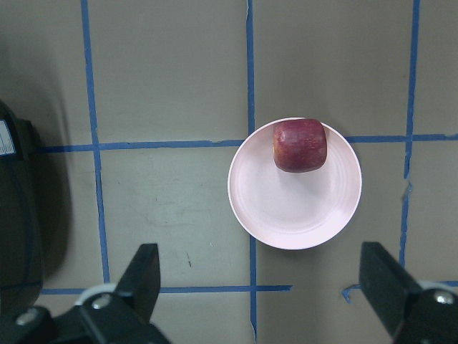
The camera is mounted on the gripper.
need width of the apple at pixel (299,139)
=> Edge to edge, the apple at pixel (299,139) spans 6.9 centimetres.
